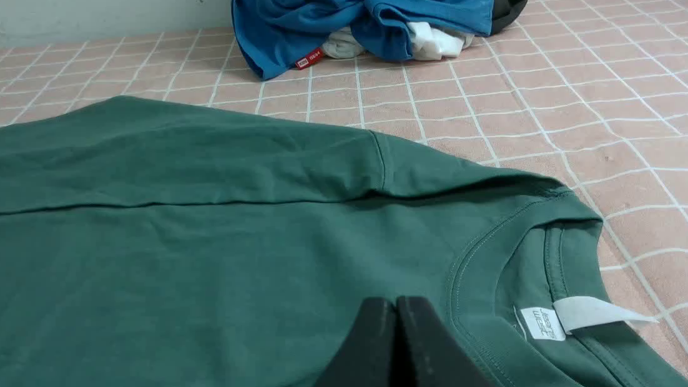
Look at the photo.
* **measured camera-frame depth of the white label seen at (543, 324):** 287mm
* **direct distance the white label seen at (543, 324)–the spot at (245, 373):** 153mm
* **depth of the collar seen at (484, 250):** 338mm
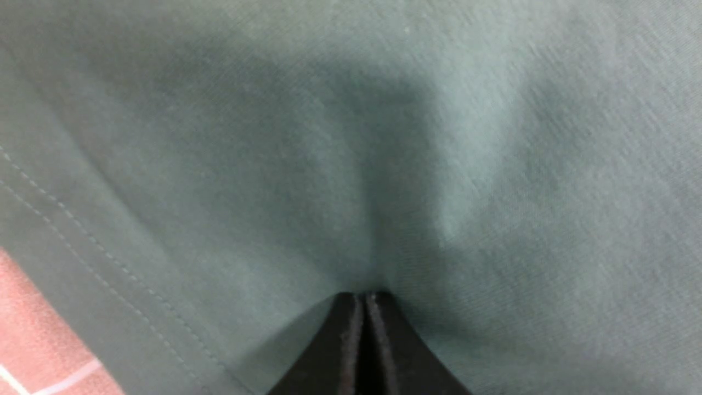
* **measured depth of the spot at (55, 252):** 113mm
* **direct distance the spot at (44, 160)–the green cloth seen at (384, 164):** 75mm
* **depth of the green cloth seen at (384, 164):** 100mm
